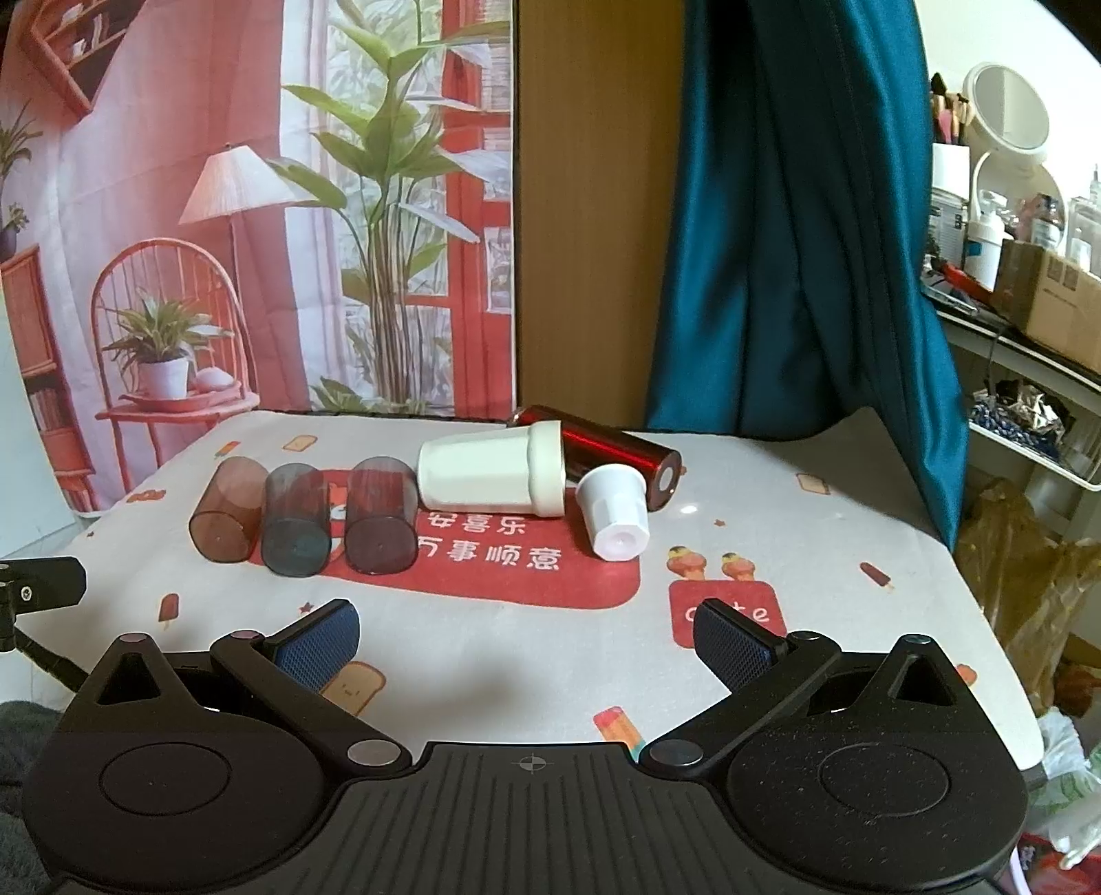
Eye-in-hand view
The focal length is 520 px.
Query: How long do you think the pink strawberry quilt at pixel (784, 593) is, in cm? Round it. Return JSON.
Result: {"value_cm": null}
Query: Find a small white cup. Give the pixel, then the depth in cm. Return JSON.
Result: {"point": [614, 510], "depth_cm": 42}
